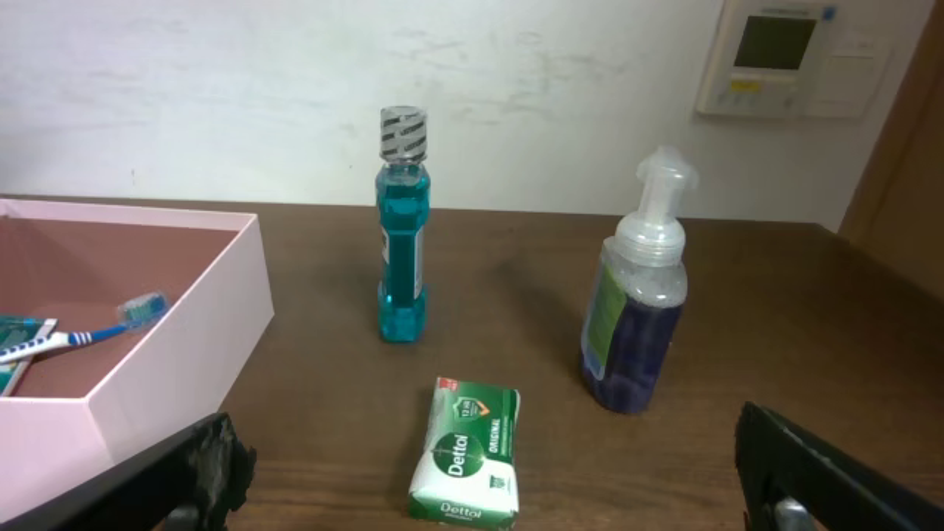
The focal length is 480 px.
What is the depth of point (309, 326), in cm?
39.7
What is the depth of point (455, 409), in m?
0.28
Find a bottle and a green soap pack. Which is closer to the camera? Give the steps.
Bottle: pixel (640, 286), depth: about 29.5 cm
Green soap pack: pixel (463, 487), depth: about 24.2 cm
Depths: 24.2 < 29.5
Answer: green soap pack
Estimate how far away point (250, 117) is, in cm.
56.0
